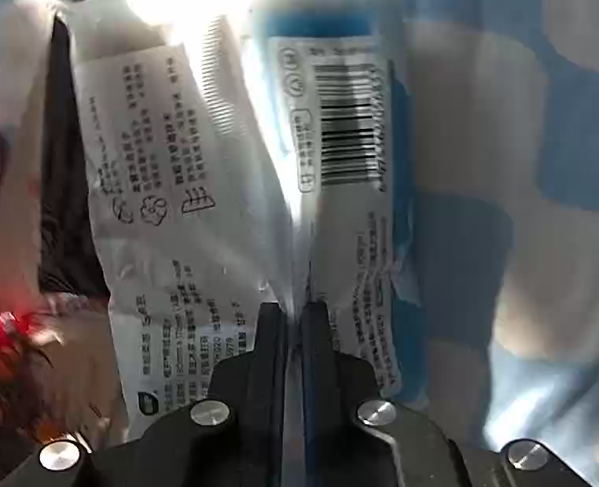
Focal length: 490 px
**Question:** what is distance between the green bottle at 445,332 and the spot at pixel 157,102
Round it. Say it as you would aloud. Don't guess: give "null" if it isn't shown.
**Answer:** null

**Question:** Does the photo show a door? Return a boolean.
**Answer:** False

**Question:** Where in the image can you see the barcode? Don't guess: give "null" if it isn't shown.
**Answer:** 349,123

